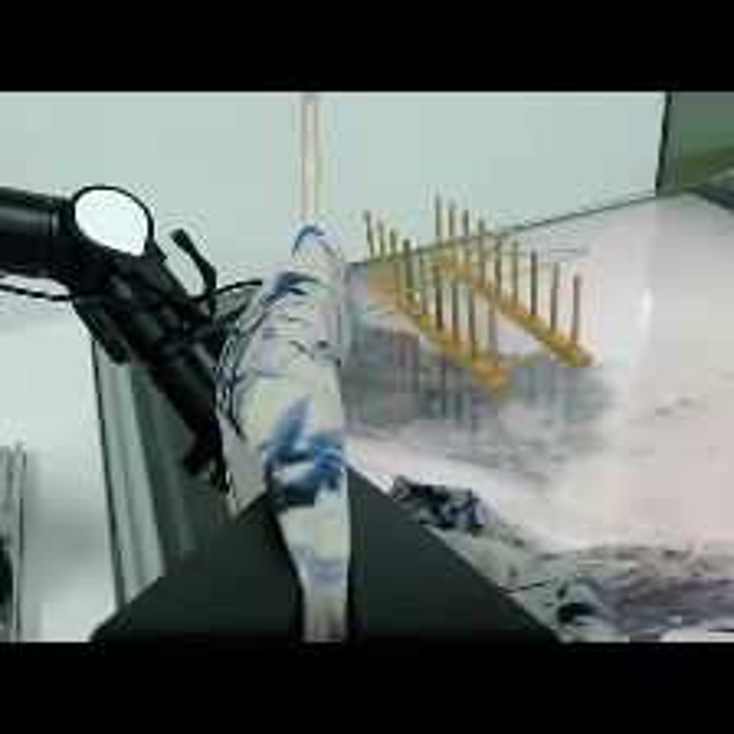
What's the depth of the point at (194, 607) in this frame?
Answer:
roughly 102 mm
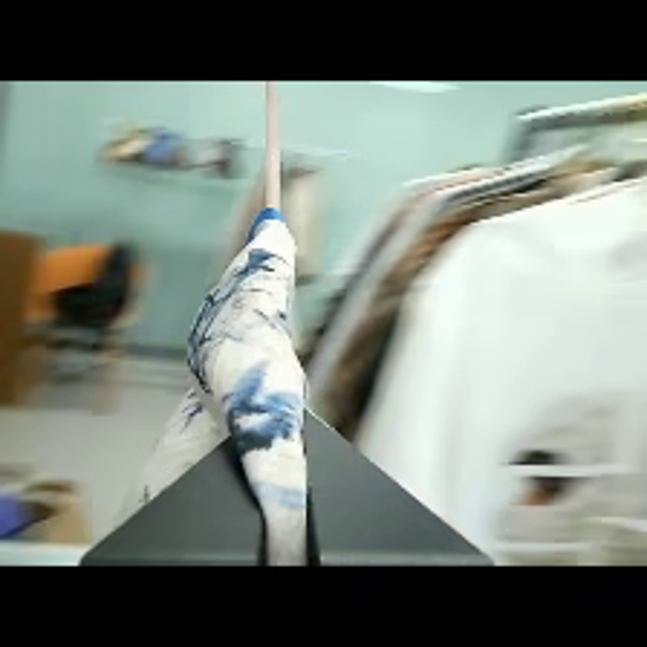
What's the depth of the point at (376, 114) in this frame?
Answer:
roughly 3789 mm
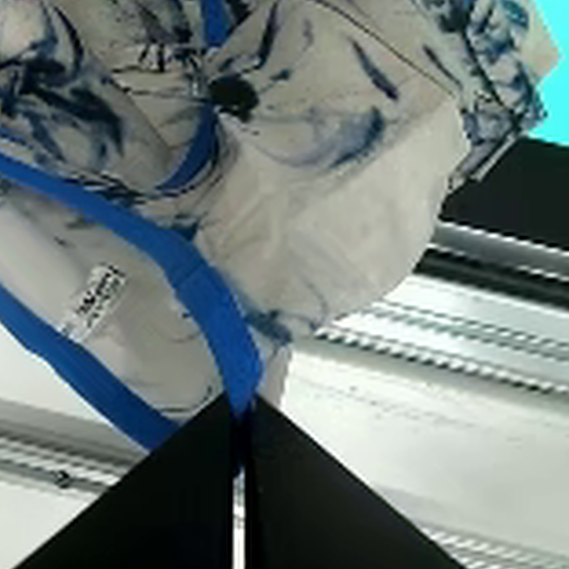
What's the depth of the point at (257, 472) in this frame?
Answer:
roughly 122 mm
